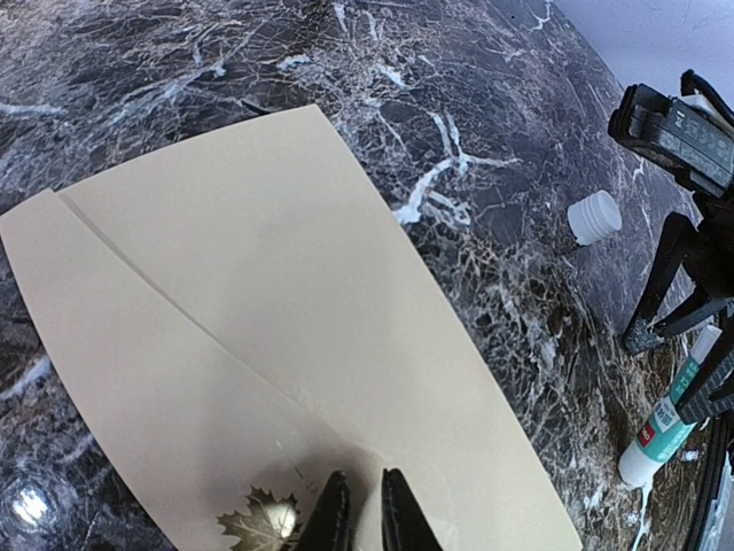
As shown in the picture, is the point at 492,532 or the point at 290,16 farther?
the point at 290,16

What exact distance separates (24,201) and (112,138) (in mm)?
32

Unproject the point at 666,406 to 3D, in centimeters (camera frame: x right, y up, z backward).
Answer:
(14.0, -5.8, -13.3)

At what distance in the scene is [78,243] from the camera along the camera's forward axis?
8.3cm

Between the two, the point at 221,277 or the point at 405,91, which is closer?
the point at 221,277

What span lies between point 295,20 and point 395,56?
5.0cm

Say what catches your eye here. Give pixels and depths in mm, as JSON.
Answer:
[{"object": "envelope", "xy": [287, 299], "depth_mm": 105}, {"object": "bench", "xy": [172, 69], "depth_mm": 111}]

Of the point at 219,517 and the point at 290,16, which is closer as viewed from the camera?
the point at 219,517

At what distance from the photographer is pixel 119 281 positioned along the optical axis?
86 millimetres

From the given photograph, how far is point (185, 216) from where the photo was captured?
99 mm

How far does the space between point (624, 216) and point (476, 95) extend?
0.145 meters

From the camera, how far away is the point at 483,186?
0.161 metres

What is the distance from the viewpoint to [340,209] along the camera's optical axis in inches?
4.81

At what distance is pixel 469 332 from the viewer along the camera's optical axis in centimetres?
13.4

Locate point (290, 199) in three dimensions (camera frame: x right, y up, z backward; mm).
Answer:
(-20, 23, -115)

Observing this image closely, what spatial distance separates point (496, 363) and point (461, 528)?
0.060 meters

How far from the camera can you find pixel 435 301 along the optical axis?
128 millimetres

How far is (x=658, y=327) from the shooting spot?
17.5 centimetres
